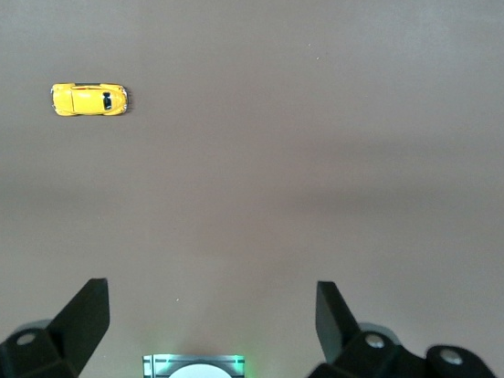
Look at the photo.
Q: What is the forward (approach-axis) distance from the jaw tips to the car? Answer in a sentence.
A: The along-axis distance from the fingertips to the car works out to 354 mm.
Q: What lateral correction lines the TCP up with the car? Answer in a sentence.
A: Measured sideways from the fingers, the position of the car is 199 mm left.
